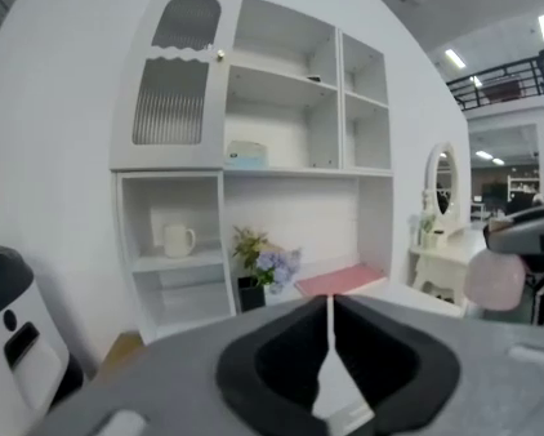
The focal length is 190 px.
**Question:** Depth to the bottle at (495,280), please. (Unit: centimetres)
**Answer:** 11.6 cm

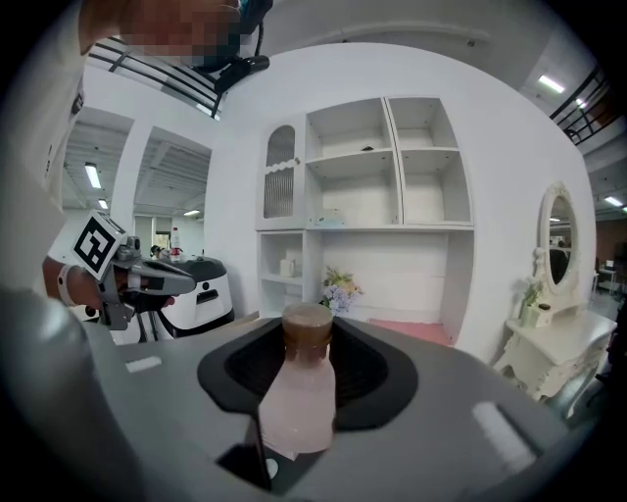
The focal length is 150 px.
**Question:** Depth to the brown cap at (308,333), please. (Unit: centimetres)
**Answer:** 8.6 cm

